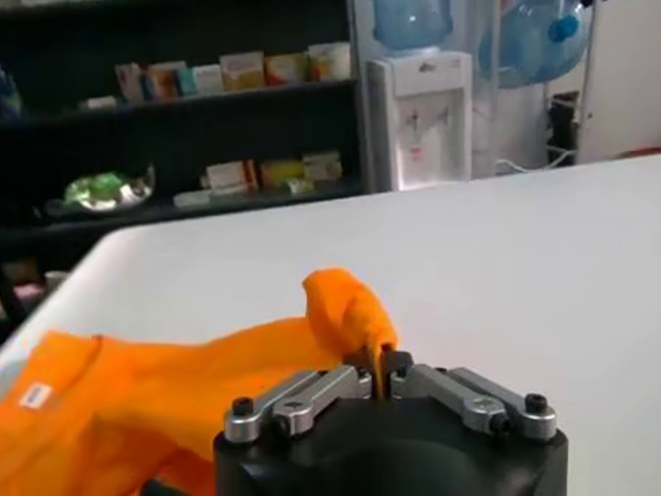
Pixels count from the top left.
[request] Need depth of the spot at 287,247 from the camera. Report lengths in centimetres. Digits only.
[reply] 49.6
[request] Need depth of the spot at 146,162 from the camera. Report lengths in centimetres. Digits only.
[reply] 183.3
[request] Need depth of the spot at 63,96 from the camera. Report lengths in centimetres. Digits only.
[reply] 173.4
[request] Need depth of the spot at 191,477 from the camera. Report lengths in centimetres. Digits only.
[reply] 25.1
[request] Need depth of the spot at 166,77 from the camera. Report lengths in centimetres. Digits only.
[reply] 165.1
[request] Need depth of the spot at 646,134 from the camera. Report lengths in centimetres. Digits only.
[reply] 196.4
